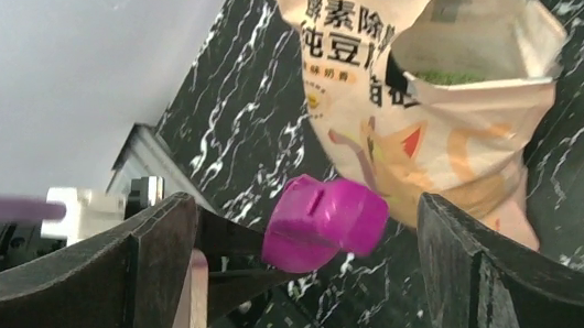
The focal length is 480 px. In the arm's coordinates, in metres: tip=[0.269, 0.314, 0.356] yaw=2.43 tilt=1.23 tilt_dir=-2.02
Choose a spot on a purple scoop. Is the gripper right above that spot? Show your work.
Purple scoop: at (330, 214)
Going straight down, the gripper lands at: (348, 211)
Gap right in the picture ≈ -0.006 m
Gap up in the picture ≈ -0.001 m
Picture right, in the arm's axes = (cos(yaw), sin(yaw)) = (cos(2.43), sin(2.43)) = (-0.757, 0.653)
Picture up, in the arm's axes = (-sin(yaw), cos(yaw)) = (-0.653, -0.757)
Move = gap right * picture right + gap up * picture up = -0.006 * (-0.757, 0.653) + (-0.001) * (-0.653, -0.757) = (0.005, -0.003) m
New position = tip + move = (0.269, 0.314) + (0.005, -0.003) = (0.274, 0.311) m
Length of the move = sqrt(0.005^2 + (-0.003)^2) = 0.006 m
Lined up (within 0.02 m)? 0.006 < 0.02, so yes
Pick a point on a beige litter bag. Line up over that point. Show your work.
Beige litter bag: at (398, 29)
Going straight down, the gripper lands at: (348, 211)
Gap right in the picture ≈ -0.034 m, after correcting for the viewing angle (in raw pixels, the point is right of the landing spot)
Gap up in the picture ≈ 0.133 m
Picture right, in the arm's axes = (cos(yaw), sin(yaw)) = (cos(2.43), sin(2.43)) = (-0.757, 0.653)
Picture up, in the arm's axes = (-sin(yaw), cos(yaw)) = (-0.653, -0.757)
Move = gap right * picture right + gap up * picture up = -0.034 * (-0.757, 0.653) + 0.133 * (-0.653, -0.757) = (-0.061, -0.123) m
New position = tip + move = (0.269, 0.314) + (-0.061, -0.123) = (0.208, 0.191) m
Length of the move = sqrt((-0.061)^2 + (-0.123)^2) = 0.137 m
Already lined up (within 0.02 m)? 0.137 >= 0.02, so no
